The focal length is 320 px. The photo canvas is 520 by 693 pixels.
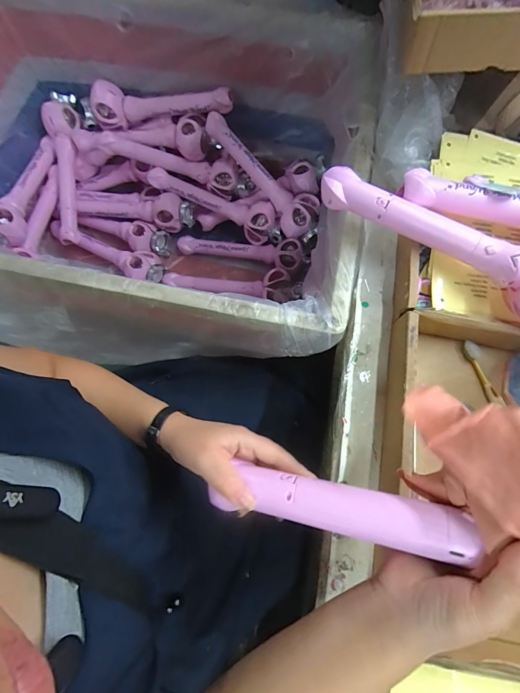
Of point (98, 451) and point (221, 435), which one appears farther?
point (221, 435)

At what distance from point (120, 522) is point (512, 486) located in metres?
0.29

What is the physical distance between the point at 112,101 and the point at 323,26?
45.8 cm

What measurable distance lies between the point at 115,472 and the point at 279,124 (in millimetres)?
825

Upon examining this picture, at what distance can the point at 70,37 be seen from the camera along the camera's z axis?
25.41 inches

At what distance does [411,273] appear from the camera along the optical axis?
41.1cm

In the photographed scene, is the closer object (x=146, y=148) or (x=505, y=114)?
(x=505, y=114)

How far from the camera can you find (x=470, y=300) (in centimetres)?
42.3

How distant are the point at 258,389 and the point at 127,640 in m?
0.34

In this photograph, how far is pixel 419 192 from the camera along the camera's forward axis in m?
0.40

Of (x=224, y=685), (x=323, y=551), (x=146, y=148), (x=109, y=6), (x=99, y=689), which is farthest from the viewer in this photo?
(x=146, y=148)

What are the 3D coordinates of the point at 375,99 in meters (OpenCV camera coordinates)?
(0.178, -0.381, 0.498)

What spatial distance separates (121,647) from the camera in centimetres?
22.4

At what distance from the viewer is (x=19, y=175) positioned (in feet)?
2.49

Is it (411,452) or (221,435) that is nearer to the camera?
(221,435)

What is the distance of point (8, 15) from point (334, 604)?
42.00 inches

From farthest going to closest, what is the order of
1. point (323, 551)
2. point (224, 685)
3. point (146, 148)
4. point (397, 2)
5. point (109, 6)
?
point (146, 148) → point (109, 6) → point (397, 2) → point (323, 551) → point (224, 685)

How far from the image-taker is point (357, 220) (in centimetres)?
45.7

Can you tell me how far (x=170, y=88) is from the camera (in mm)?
731

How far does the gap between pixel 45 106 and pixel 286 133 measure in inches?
21.43

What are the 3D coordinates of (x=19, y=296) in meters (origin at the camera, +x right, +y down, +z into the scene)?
(-0.363, -0.075, 0.487)

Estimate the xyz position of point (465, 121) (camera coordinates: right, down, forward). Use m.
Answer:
(0.321, -0.351, 0.504)

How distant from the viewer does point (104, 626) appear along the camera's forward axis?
220mm
